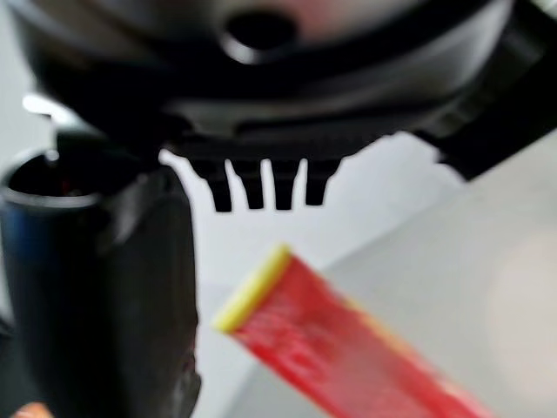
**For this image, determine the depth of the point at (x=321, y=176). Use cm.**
The point at (x=321, y=176) is at a depth of 12.0 centimeters.

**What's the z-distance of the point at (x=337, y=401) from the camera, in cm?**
From where the picture was taken, the point at (x=337, y=401) is about 11.9 centimeters away.

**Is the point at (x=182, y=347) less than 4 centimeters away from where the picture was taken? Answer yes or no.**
No.

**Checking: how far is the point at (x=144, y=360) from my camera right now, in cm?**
The depth of the point at (x=144, y=360) is 6.4 centimeters.

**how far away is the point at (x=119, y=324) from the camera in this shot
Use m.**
The point at (x=119, y=324) appears at a camera distance of 0.057 meters.

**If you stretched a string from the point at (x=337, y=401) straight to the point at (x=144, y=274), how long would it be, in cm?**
Measured in 3D, the distance from the point at (x=337, y=401) to the point at (x=144, y=274) is 10.7 centimeters.

